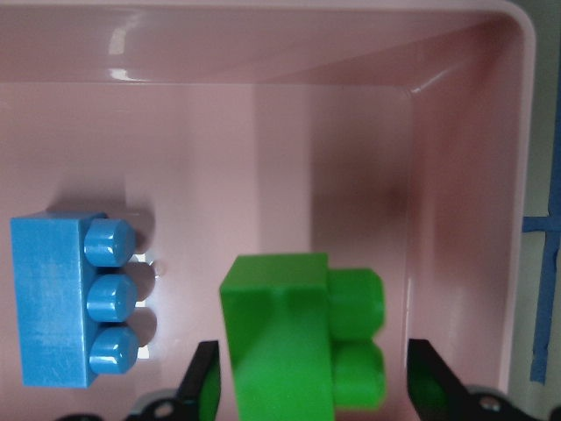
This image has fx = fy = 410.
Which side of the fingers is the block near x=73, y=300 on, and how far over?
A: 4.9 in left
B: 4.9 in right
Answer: A
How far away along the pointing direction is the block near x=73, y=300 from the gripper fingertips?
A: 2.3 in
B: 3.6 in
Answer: A
